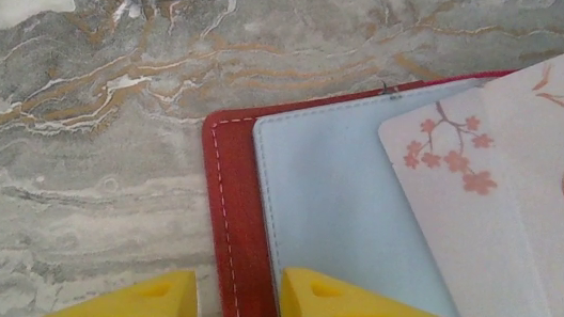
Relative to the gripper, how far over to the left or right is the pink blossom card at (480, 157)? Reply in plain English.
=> The horizontal offset in the image from the tool tip to the pink blossom card at (480, 157) is 54 millimeters to the right.
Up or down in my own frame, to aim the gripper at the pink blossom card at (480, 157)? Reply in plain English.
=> In the gripper frame, the vertical direction toward the pink blossom card at (480, 157) is up.
